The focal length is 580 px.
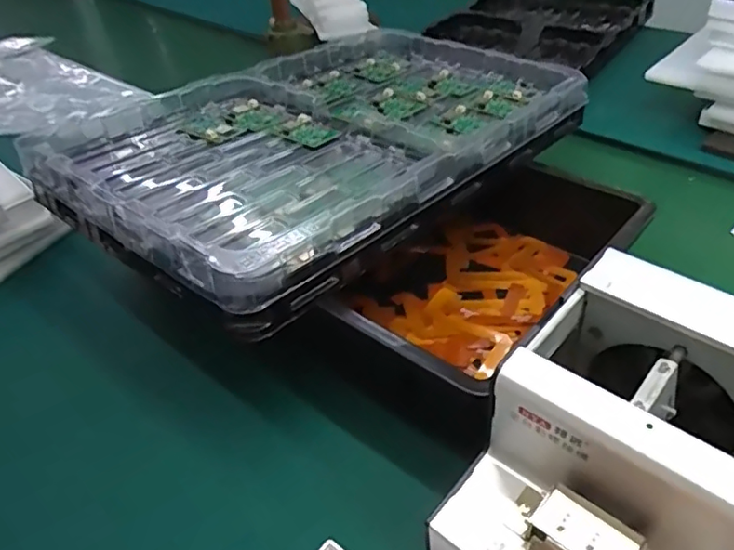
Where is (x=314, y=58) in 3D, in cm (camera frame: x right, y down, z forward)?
(-6.8, -28.8, 78.9)

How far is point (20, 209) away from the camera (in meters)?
0.651

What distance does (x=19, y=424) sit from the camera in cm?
64.8

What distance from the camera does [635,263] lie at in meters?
0.322

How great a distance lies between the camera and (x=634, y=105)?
0.789 meters

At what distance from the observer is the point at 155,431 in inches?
27.39

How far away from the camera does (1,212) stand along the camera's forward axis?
0.639 metres

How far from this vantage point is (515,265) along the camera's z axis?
1.853 ft

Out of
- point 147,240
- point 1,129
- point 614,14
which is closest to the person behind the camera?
point 147,240

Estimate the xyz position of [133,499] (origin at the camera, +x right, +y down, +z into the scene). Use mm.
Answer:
(-279, 270, 717)

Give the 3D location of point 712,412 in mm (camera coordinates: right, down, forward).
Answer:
(193, 77, 313)

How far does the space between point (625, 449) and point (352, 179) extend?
0.347 m

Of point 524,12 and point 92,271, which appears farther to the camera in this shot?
point 524,12

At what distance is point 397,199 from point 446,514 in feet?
0.803

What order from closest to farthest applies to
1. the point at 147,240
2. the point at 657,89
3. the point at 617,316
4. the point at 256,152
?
the point at 617,316
the point at 147,240
the point at 256,152
the point at 657,89

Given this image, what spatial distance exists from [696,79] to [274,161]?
0.536 m

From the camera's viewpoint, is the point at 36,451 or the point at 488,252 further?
the point at 36,451

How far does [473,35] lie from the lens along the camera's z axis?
117.7cm

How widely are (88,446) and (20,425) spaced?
7.5cm

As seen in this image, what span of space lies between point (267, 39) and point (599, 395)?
1187mm

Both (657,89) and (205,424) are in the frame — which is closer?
(205,424)

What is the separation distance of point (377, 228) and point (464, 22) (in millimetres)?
910

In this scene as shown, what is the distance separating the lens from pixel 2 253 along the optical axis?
66.1cm
